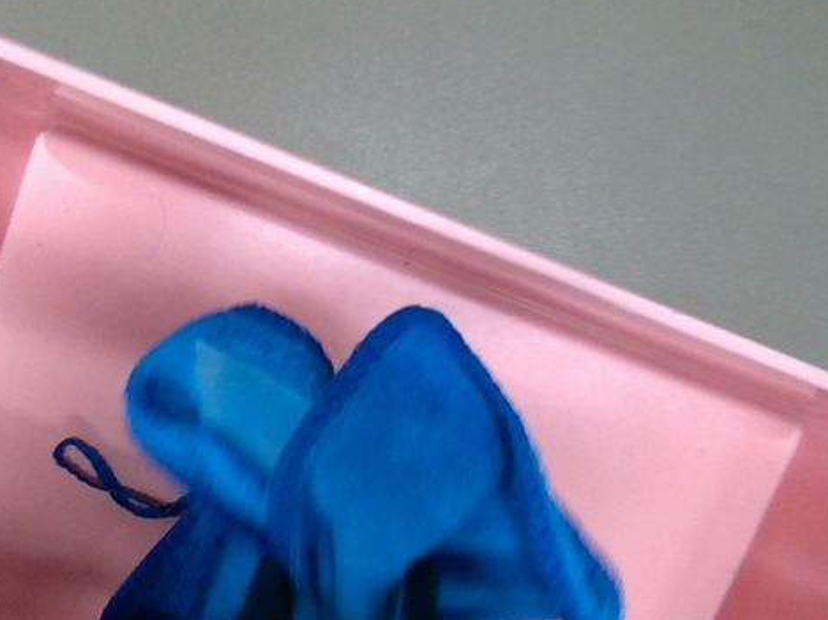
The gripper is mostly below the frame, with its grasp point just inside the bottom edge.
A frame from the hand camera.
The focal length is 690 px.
### Using the camera on the wrist, should the hand be nudged up or down to point right at the blue rag at (350,486)?
up

### From this vantage point, how far off is the blue rag at (350,486)?
about 151 millimeters

### From the jaws, how far left or right is the blue rag at (350,486)?
right: 2 millimeters

